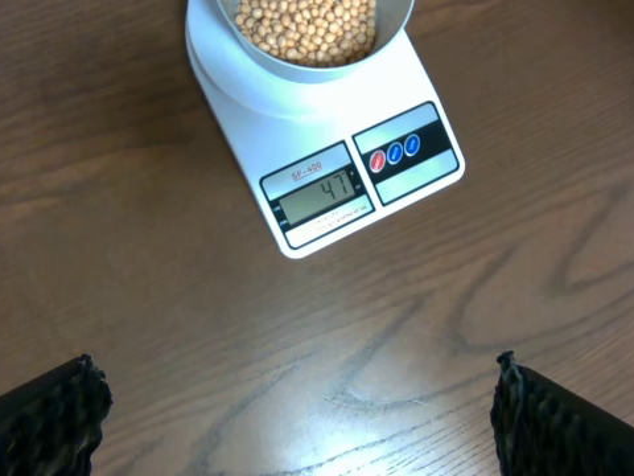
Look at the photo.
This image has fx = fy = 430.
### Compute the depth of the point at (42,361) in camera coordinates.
286 millimetres.

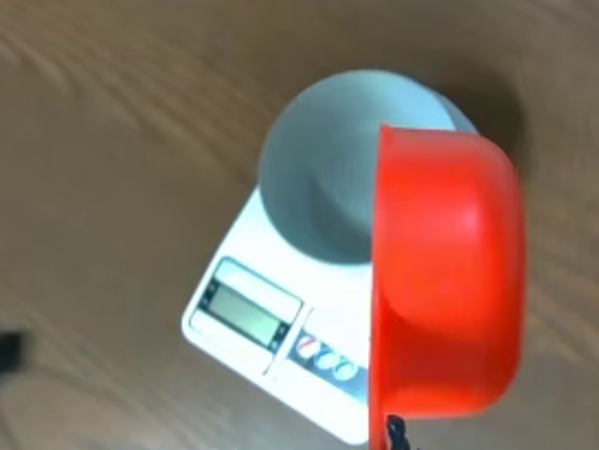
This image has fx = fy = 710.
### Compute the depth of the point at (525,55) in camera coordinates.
489 millimetres.

